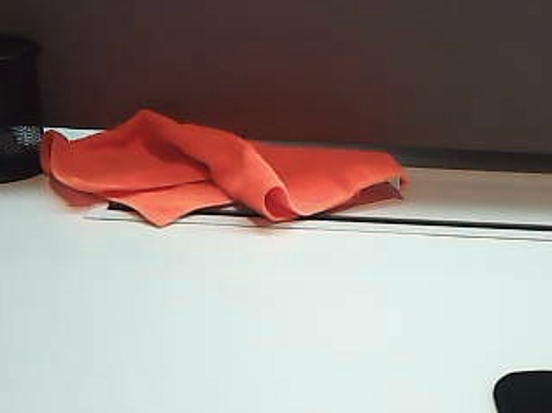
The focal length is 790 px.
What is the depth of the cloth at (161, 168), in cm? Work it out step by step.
Actual span ≈ 26.6 cm
Opposite edges: (43, 148), (364, 205)
Span in pixels = √((364 - 43)² + (205 - 148)²) = 326 px
Depth = focal length · actual span / span in pixels = 790 · 26.6 / 326 = 64.5 cm
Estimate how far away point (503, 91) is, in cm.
69.0
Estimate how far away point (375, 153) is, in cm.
69.1
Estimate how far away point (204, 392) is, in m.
0.405
